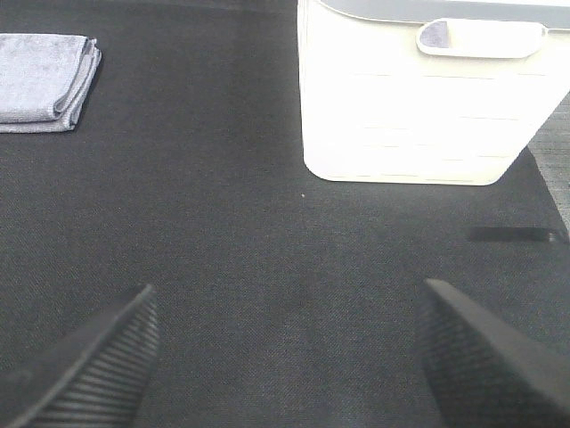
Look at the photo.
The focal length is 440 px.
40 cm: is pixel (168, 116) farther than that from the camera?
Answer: yes
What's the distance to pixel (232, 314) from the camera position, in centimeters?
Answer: 37.2 cm
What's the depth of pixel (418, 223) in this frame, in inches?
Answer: 17.3 in
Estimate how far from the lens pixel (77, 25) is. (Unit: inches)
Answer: 25.0 in
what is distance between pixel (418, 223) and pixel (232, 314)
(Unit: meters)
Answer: 0.202 m
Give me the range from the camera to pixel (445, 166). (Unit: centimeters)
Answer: 44.0 cm
